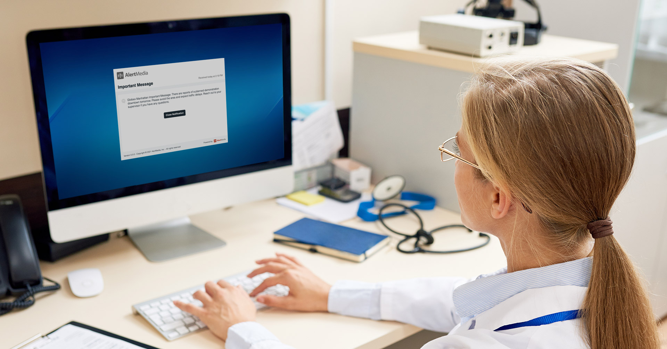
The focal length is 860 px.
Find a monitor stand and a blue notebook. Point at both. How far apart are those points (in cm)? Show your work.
Monitor stand: at (172, 239), depth: about 171.6 cm
Blue notebook: at (331, 239), depth: about 169.7 cm
Offset in the image plane: about 31.8 cm
Depth offset = 171.6 - 169.7 = 1.9 cm
Straight-line distance = sqrt(offset in the image plane^2 + depth offset^2) = sqrt(31.8^2 + 1.9^2) = 31.9 cm
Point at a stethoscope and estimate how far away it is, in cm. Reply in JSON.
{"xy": [423, 203], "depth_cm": 187.0}
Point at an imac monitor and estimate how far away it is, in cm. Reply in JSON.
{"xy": [161, 125], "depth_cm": 159.2}
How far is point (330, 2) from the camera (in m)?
2.043
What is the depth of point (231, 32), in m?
1.625
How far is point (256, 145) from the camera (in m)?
1.722
